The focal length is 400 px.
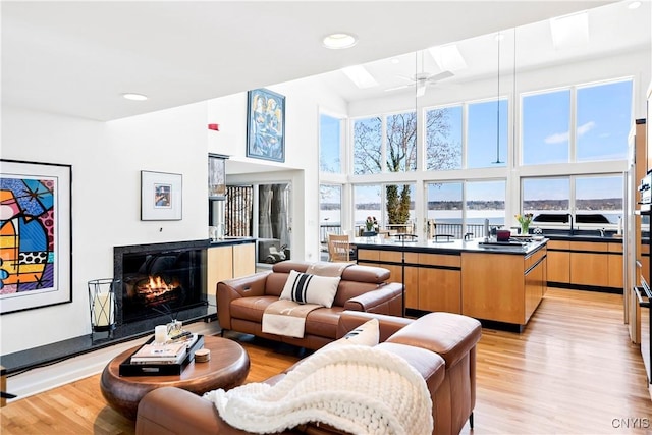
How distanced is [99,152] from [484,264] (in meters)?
4.22

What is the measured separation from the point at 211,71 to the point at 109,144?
6.63ft

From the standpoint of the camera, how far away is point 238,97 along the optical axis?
687 centimetres

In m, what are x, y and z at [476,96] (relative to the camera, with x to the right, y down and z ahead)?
(3.09, -2.50, 8.16)

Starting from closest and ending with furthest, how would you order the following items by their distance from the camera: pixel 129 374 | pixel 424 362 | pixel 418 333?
pixel 424 362 < pixel 418 333 < pixel 129 374

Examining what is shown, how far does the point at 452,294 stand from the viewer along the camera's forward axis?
4.76 m

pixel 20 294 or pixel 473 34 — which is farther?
pixel 20 294

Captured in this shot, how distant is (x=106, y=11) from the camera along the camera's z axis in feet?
5.54

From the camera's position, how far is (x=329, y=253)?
736 centimetres

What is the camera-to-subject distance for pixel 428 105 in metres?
8.71

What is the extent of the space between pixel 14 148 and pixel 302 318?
9.14 ft

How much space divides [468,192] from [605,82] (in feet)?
9.85

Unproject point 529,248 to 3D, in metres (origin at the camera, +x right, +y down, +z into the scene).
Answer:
(2.44, 0.37, 4.75)

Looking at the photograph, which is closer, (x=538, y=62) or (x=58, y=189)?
(x=58, y=189)

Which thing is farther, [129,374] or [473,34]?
[129,374]

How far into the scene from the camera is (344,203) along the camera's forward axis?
9875 millimetres

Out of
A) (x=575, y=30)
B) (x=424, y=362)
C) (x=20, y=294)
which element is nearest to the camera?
(x=424, y=362)

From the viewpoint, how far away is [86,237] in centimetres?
373

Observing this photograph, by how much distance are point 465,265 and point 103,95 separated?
3.98 meters

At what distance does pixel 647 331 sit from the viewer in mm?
2891

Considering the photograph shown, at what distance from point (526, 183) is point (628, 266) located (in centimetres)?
350

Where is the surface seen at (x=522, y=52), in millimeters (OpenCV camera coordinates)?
(3513, -2957, 7098)

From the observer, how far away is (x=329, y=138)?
955 cm
